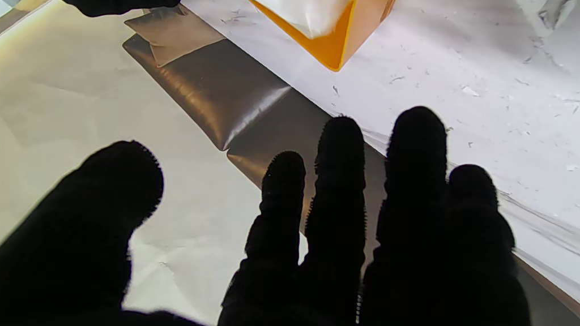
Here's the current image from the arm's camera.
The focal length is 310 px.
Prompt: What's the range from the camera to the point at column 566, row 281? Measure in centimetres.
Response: 35 centimetres

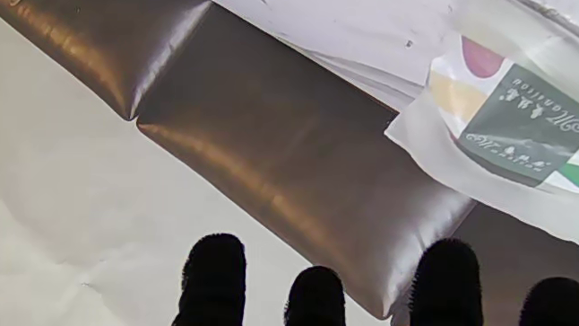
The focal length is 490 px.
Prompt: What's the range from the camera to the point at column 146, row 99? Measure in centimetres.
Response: 62 centimetres

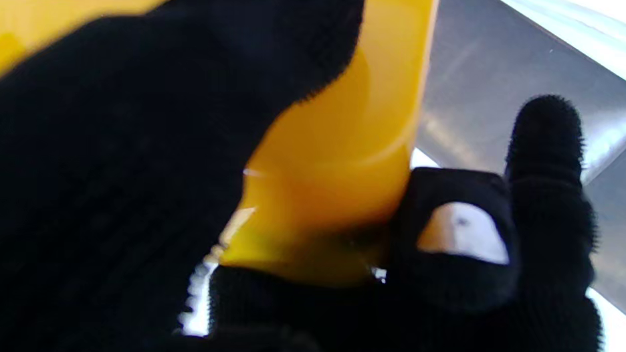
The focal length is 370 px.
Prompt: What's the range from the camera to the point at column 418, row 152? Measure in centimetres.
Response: 44 centimetres

